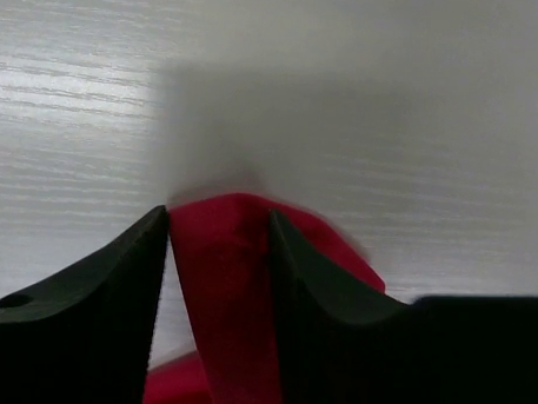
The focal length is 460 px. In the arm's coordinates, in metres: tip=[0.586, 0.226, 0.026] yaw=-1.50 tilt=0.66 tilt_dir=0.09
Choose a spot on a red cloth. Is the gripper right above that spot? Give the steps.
Red cloth: pixel (219, 232)
Spot straight below the gripper: (216, 217)
Error right in the picture: about 0.002 m
Error up in the picture: about -0.003 m
Picture right, in the arm's axes = (cos(yaw), sin(yaw)) = (cos(-1.50), sin(-1.50)) = (0.071, -0.997)
Picture up, in the arm's axes = (-sin(yaw), cos(yaw)) = (0.997, 0.071)
Move = error right * picture right + error up * picture up = 0.002 * (0.071, -0.997) + (-0.003) * (0.997, 0.071) = (-0.003, -0.002) m
Goal = tip + move = (0.586, 0.226) + (-0.003, -0.002) = (0.583, 0.224) m
Length of the move = sqrt((-0.003)^2 + (-0.002)^2) = 0.004 m
Lined up (within 0.02 m)? 0.004 < 0.02, so yes
